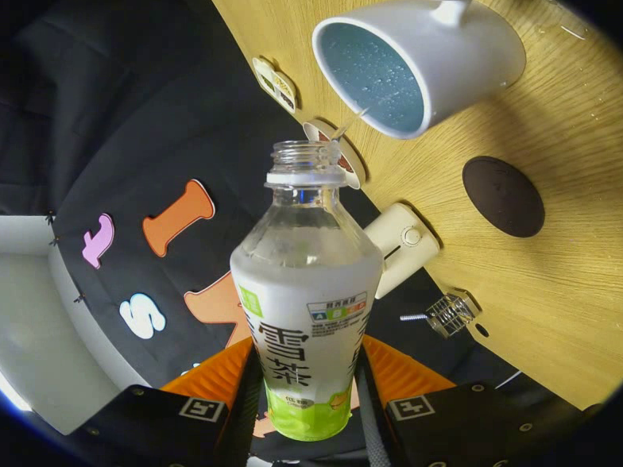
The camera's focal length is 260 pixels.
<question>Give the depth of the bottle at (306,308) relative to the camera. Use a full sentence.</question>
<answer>The bottle at (306,308) appears at a camera distance of 9 centimeters.</answer>
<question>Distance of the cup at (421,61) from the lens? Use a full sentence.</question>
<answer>The depth of the cup at (421,61) is 7 centimeters.</answer>
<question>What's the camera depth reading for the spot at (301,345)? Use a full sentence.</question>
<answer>From where the picture was taken, the spot at (301,345) is about 9 centimeters away.</answer>
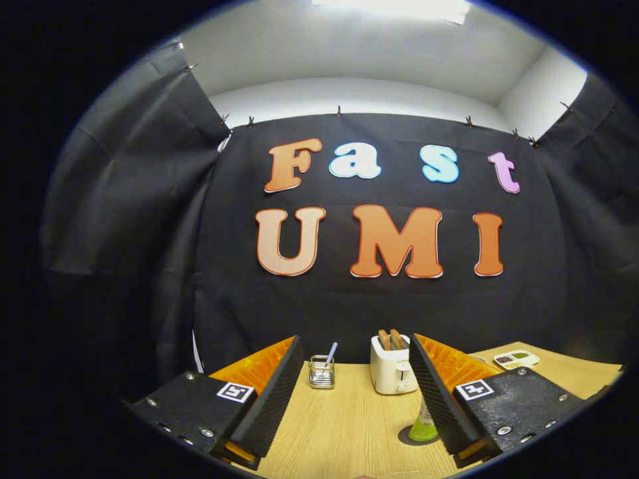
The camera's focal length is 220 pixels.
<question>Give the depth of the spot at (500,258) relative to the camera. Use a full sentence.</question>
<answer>The spot at (500,258) appears at a camera distance of 68 centimeters.</answer>
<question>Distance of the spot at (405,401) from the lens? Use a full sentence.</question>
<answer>The depth of the spot at (405,401) is 36 centimeters.</answer>
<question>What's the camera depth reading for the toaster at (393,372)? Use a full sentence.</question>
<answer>From where the picture was taken, the toaster at (393,372) is about 41 centimeters away.</answer>
